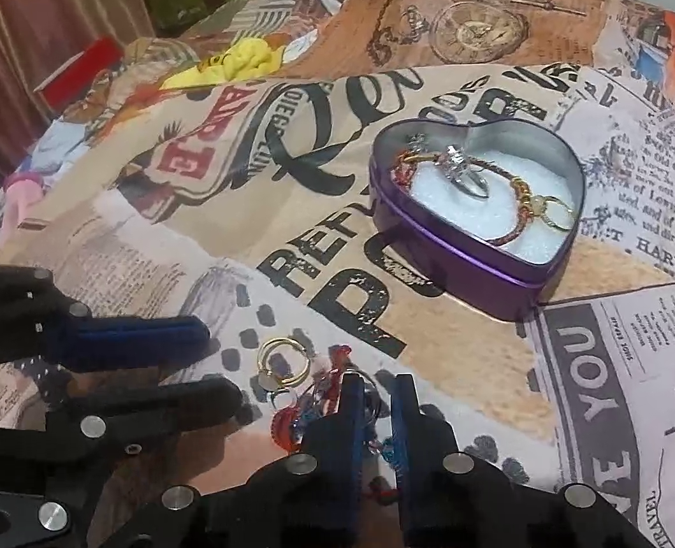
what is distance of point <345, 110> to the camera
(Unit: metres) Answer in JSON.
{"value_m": 0.266}
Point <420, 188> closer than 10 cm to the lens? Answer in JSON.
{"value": false}
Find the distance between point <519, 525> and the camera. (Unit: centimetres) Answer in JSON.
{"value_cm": 5.3}
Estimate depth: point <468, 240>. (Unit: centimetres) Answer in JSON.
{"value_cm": 13.5}
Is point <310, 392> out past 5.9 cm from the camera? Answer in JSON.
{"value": true}
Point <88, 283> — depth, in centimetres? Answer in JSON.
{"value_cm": 18.5}
